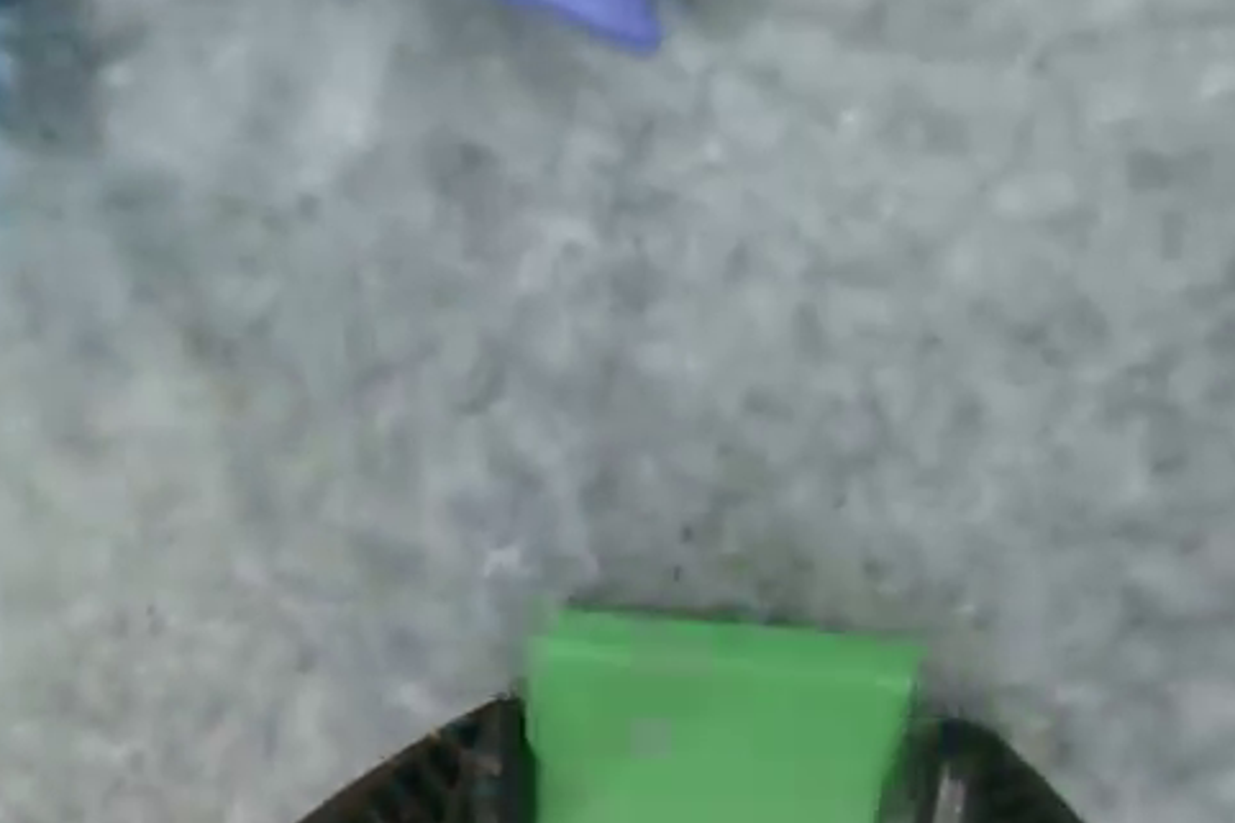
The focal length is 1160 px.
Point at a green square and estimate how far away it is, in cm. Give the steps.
Position in the image: (718, 783)
Edges: (534, 762), (898, 804)
Apparent size = sqrt((898 - 534)^2 + (804 - 762)^2) = 366 px
True size: about 4.0 cm
Distance from the camera = focal length * true size / apparent size = 1160 * 4.0 / 366 = 12.7 cm
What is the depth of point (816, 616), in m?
0.122
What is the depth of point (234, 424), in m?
0.118
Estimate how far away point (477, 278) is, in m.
0.109
